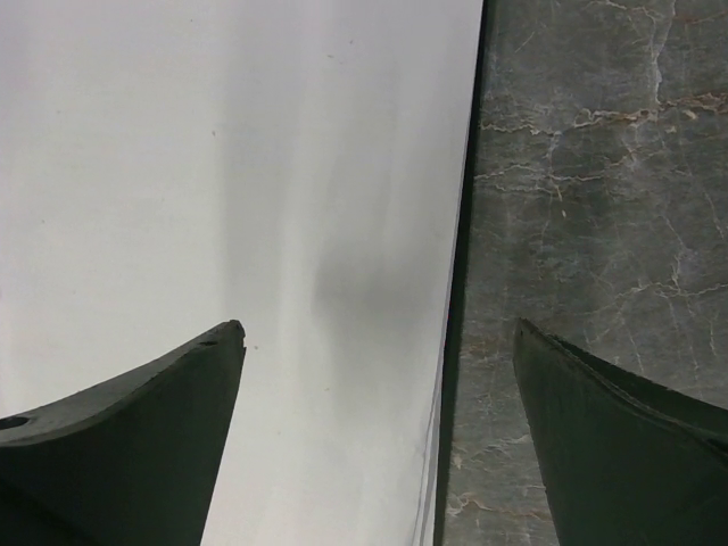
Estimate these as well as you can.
closest between the grey marbled counter @ x=676, y=170 and pixel x=648, y=484: pixel x=648, y=484
depth to pixel x=291, y=356: 8.0 in
Euclidean pixel x=446, y=181–pixel x=291, y=356: 3.7 in
pixel x=446, y=181 depth from viewpoint: 6.9 in
camera range to pixel x=195, y=138: 7.6 in
